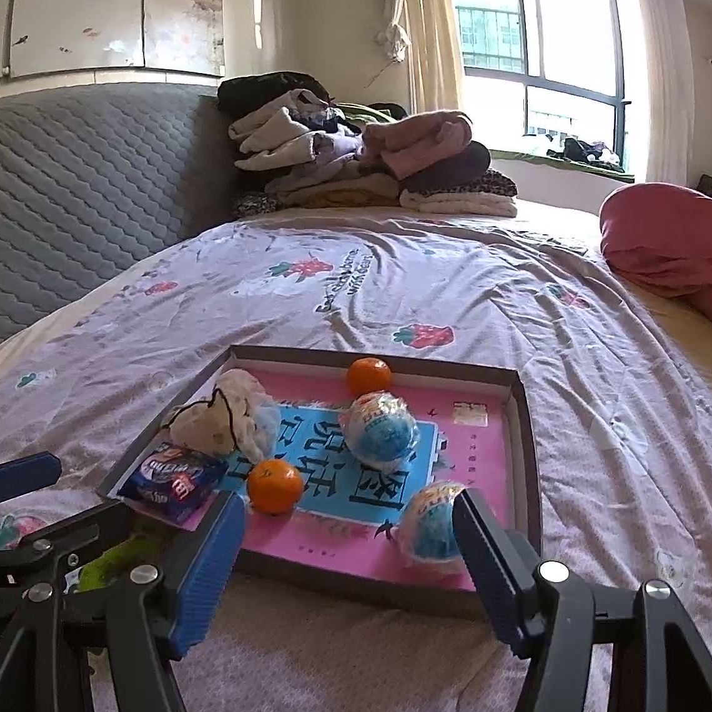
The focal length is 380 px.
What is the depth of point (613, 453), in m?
0.267
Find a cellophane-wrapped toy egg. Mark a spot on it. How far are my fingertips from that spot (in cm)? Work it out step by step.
Where the fingertips would meet: pixel (355, 502), depth ~ 12.9 cm
Cellophane-wrapped toy egg: pixel (378, 426), depth ~ 25.6 cm
Ahead = object depth - fingertip depth = 25.6 - 12.9 = 12.7 cm
Right of the fingertips ~ 1.6 cm
Down from the fingertips ~ -1.7 cm
Straight-line distance = sqrt(ahead**2 + right**2 + down**2) = sqrt(12.7**2 + 1.6**2 + (-1.7)**2) = 12.9 cm
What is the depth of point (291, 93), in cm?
105.4
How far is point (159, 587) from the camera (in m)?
0.069
